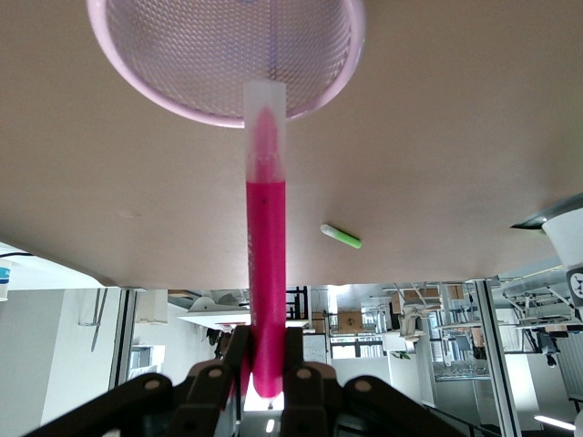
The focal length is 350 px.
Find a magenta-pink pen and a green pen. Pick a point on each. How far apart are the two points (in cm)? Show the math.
Magenta-pink pen: pixel (264, 99), depth ≈ 11.5 cm
Green pen: pixel (337, 234), depth ≈ 61.2 cm
Gap in the image plane ≈ 10.7 cm
Depth gap = 61.2 - 11.5 = 49.7 cm
Total distance = √(gap in the image plane² + depth gap²) = √(10.7² + 49.7²) = 50.8 cm
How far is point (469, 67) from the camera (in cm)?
26.0
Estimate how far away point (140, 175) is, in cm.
40.3
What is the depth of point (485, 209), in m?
0.545
